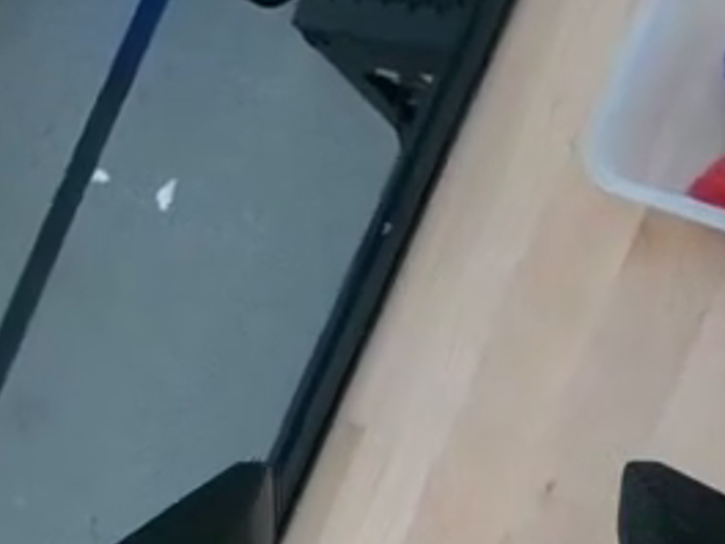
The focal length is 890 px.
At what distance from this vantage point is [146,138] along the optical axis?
69.78 inches

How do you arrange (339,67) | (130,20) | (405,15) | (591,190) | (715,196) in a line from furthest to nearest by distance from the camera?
(130,20) > (339,67) > (405,15) > (591,190) > (715,196)

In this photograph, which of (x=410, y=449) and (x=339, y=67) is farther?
(x=339, y=67)

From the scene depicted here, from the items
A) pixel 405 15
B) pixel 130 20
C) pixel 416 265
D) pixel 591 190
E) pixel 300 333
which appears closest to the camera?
pixel 591 190

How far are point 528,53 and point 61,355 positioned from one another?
1429 millimetres

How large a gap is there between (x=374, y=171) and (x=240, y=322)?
13.82 inches

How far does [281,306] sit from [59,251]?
0.550m

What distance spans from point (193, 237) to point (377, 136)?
1.296 feet

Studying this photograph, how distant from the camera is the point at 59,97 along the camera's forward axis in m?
1.913

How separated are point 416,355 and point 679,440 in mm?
143

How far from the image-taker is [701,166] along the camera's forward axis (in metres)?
0.443

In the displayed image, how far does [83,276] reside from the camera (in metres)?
1.754

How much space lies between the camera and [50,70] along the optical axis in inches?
76.59

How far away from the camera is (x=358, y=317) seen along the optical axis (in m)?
0.489

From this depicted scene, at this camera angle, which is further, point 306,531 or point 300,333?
point 300,333

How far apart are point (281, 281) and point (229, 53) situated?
0.485 m

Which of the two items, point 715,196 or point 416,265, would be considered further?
point 416,265

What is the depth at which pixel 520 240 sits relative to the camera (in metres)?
0.473

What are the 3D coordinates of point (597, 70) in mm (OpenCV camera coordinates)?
(125, -106, 481)

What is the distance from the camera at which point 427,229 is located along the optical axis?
49.8 centimetres

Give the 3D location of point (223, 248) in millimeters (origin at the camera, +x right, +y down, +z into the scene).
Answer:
(-250, -40, 1622)

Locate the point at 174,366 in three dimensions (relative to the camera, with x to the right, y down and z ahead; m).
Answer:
(-0.340, 0.173, 1.603)

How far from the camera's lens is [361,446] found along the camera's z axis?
0.480 m
